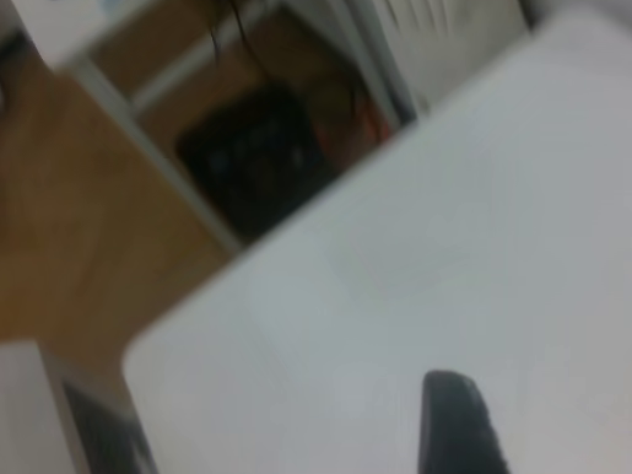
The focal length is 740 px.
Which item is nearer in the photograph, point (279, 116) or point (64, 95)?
point (279, 116)

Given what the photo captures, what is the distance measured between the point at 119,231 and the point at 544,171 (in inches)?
68.25

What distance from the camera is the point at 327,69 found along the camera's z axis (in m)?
2.244

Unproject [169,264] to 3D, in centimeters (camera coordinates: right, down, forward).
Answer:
(-40.2, 7.6, 205.1)

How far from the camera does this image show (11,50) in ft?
9.864

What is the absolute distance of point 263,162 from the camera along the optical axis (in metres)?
1.863

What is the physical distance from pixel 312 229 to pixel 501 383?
0.254 m

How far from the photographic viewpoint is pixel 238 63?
2432 millimetres

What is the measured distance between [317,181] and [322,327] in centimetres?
119.2

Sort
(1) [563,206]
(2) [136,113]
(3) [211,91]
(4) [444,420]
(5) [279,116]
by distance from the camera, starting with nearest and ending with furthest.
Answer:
(4) [444,420], (1) [563,206], (2) [136,113], (5) [279,116], (3) [211,91]

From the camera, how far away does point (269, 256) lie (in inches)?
29.93

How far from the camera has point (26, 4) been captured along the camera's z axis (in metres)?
1.573

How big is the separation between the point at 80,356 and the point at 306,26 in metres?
1.227

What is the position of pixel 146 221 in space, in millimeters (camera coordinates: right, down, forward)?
(-499, -45, 2189)

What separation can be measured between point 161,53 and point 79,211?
629mm

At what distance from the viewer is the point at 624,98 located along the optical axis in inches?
26.69

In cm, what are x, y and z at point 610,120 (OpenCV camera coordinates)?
(26.2, -10.3, 67.2)

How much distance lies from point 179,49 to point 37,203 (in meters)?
0.701

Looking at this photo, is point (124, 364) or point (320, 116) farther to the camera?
point (320, 116)

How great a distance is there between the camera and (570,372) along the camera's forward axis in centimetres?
57.3

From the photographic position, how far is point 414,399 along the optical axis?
0.615m

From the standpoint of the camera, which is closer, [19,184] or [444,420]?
[444,420]

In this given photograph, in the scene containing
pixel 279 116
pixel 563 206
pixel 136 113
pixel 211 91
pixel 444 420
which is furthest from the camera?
pixel 211 91
